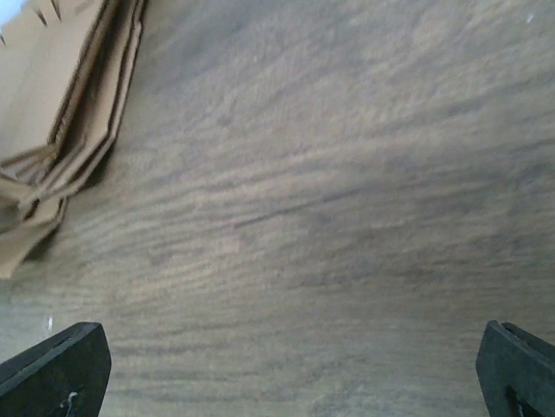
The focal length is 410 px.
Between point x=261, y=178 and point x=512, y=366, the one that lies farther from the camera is point x=261, y=178.
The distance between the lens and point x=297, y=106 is 22.8 cm.
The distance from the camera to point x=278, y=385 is 17.7 cm.
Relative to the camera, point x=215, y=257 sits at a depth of 22.7 cm.
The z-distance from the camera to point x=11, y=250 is 34.7 cm.
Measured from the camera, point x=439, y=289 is 14.9 cm away.
